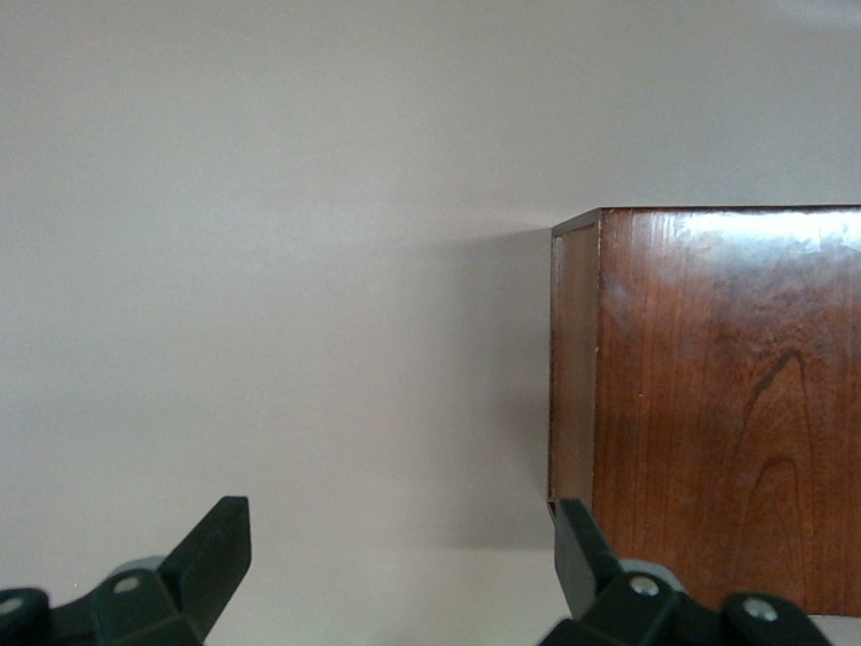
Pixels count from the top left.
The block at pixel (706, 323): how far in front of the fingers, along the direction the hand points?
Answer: roughly 0.265 m
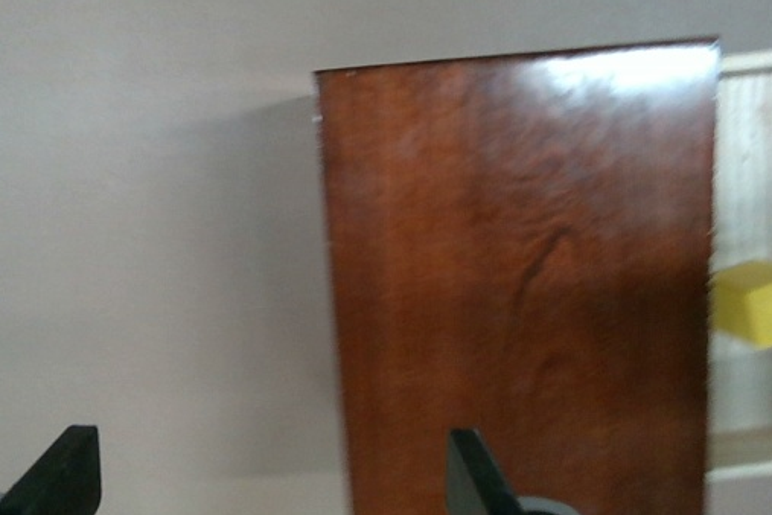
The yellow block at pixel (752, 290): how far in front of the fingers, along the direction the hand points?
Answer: roughly 0.276 m
